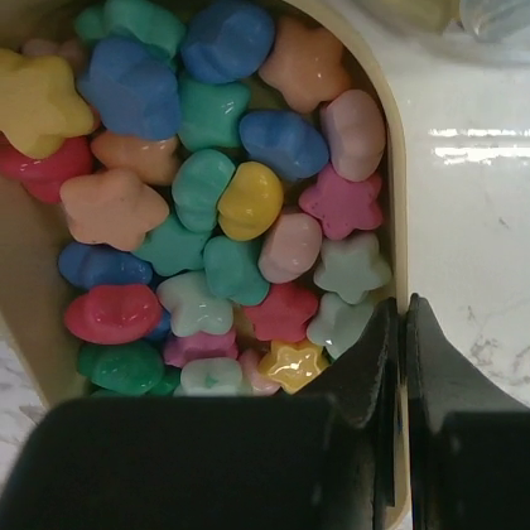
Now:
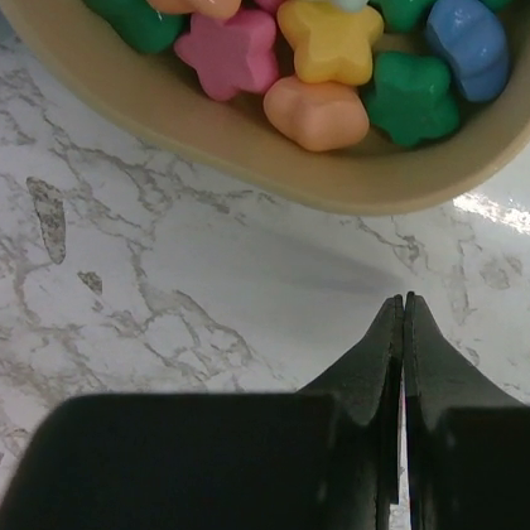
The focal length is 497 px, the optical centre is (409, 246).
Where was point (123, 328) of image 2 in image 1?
hidden
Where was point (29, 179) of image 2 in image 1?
[20, 407]
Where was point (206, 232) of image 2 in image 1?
hidden
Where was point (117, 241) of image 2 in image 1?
hidden
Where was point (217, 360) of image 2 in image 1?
hidden
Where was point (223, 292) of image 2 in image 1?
hidden
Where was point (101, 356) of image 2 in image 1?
hidden
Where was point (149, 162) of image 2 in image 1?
hidden
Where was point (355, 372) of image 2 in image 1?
on the gripper
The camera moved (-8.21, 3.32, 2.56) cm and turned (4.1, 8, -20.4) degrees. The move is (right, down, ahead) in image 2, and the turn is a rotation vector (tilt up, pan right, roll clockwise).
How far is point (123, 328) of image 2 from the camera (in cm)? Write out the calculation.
Same point in image 1: hidden, so can't triangulate
Estimated depth ≈ 15.9 cm
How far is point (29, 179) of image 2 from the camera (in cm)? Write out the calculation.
Same point in image 1: (20, 407)
Lens distortion: too large to triangulate
Estimated depth ≈ 13.6 cm
